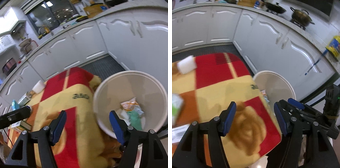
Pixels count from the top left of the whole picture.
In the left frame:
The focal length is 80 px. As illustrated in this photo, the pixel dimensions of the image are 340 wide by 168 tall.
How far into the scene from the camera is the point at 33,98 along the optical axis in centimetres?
35.2

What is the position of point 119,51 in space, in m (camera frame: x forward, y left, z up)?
(0.793, -0.393, 0.384)

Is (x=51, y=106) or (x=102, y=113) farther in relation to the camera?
(x=102, y=113)

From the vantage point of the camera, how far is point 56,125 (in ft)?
0.253

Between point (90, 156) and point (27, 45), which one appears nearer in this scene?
point (90, 156)

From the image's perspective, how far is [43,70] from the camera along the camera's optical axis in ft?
4.667

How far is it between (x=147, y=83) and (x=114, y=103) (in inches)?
7.86

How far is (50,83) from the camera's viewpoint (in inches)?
14.32

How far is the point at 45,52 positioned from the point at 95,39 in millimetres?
868

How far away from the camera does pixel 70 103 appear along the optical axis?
21.2 centimetres

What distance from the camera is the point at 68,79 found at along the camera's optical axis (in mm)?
308

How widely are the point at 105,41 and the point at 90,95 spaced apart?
3.906 feet

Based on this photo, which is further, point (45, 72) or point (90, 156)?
point (45, 72)

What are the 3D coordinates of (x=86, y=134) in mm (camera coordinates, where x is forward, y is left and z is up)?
(142, -5, -104)

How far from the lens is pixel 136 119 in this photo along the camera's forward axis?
0.311 meters

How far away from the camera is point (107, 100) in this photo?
1.119ft

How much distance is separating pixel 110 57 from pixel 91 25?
638 mm

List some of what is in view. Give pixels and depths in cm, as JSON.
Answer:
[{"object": "orange-and-white patterned wrapper", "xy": [129, 104], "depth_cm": 35.8}, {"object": "bin", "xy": [131, 77], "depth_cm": 30.0}]
